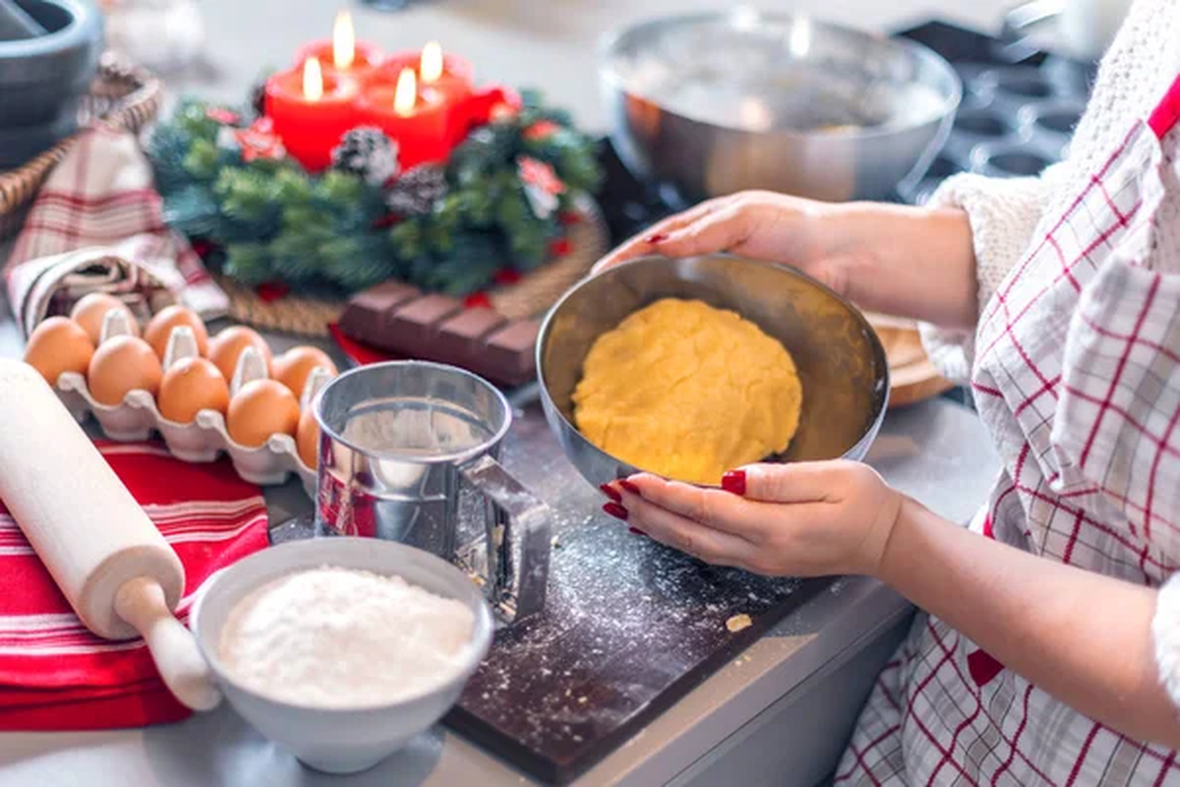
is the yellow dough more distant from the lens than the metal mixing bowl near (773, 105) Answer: No.
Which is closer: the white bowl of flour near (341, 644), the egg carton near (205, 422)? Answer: The white bowl of flour.
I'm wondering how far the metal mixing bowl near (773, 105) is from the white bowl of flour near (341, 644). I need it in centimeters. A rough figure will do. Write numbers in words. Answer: Seventy-three centimetres.
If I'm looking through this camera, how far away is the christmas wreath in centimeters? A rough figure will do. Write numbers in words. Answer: One hundred thirty-eight centimetres.
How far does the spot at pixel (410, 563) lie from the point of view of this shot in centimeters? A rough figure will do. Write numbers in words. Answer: One hundred one centimetres.
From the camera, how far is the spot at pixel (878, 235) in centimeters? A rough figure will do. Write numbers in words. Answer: One hundred twenty-six centimetres.
